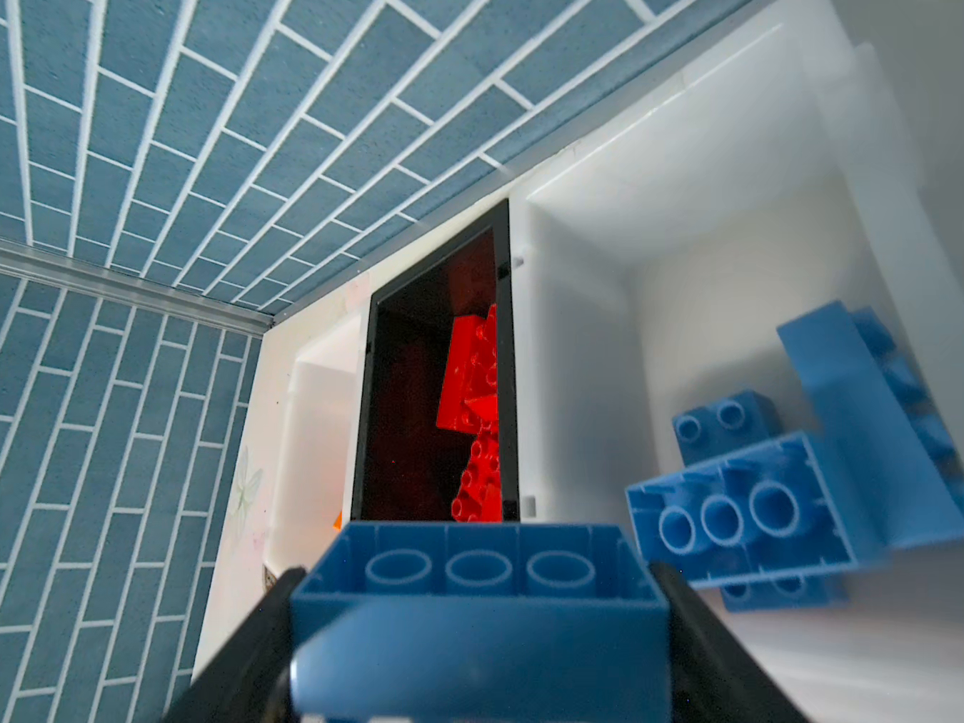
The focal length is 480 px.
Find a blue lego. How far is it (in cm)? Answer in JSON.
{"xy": [447, 620], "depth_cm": 7.0}
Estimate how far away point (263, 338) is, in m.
0.732
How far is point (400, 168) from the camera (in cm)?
41.1
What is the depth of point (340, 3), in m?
0.276
